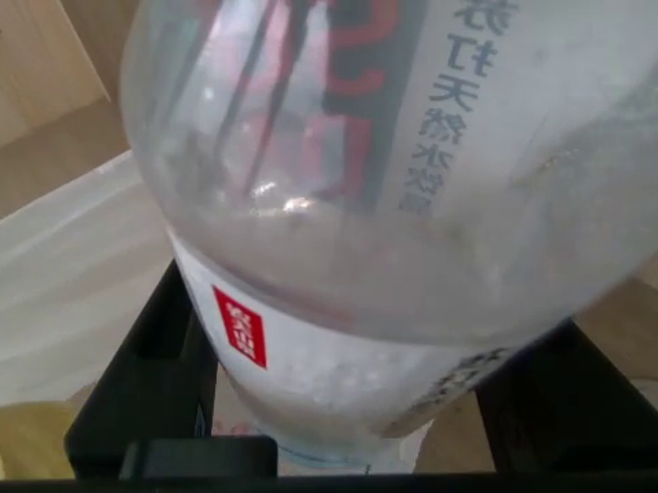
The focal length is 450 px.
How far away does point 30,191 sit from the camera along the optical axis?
16.66 inches

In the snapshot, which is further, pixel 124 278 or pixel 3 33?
pixel 3 33

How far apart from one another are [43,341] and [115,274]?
56mm

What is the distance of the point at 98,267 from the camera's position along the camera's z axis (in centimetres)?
25.7

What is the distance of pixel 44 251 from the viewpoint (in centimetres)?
23.8

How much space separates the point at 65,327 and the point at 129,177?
9.7 centimetres

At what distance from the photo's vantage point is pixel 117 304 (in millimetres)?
267

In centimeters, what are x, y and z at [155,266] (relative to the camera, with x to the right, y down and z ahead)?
(-11.0, 1.2, 27.6)

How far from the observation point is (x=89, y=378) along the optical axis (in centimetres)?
25.7

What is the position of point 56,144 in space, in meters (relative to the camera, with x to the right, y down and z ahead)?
(-0.301, -0.114, 0.473)

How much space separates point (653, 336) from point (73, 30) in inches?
22.39

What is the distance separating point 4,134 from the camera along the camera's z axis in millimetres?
473

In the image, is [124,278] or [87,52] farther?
[87,52]

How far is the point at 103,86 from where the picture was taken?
1.648 ft

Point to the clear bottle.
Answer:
[431,192]

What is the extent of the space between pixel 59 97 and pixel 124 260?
1.107 ft

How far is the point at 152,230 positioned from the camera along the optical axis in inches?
10.68
